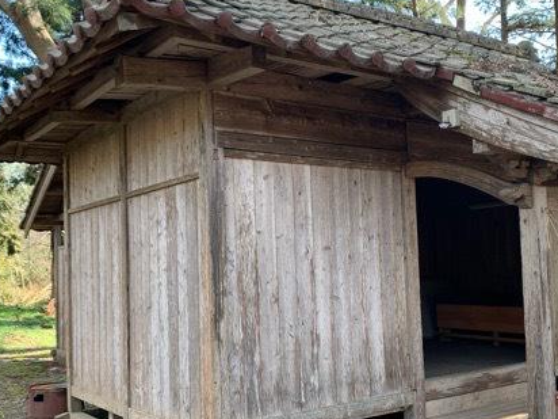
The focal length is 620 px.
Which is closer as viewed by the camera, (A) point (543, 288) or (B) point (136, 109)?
(A) point (543, 288)

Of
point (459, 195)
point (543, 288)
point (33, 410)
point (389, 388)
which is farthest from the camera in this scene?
point (459, 195)

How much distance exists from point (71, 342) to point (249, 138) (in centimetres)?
373

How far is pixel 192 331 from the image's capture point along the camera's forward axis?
4.65m

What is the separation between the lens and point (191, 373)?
4647 millimetres

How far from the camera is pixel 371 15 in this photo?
6.72 m

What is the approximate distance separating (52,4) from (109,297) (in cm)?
952

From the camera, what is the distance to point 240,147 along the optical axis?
4.61m

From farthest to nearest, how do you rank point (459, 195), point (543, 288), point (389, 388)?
point (459, 195)
point (389, 388)
point (543, 288)

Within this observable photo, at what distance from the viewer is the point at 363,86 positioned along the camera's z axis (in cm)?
517

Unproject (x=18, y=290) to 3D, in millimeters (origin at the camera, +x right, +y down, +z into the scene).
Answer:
(-9741, 3063, 23542)

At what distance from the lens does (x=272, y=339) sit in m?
4.62

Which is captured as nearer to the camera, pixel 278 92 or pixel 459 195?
pixel 278 92

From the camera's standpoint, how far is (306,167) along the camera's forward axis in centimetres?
495

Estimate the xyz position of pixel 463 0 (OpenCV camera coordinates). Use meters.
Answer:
(5.01, -5.62, 16.97)

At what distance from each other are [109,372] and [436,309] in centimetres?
566

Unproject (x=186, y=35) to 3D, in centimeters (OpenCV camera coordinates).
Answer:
(-55, -102, 378)

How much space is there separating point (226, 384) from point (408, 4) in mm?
13075

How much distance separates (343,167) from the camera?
5.14m

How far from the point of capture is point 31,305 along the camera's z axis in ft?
72.9

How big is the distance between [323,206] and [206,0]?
1.90m

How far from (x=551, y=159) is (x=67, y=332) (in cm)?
551

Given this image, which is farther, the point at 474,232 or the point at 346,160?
the point at 474,232
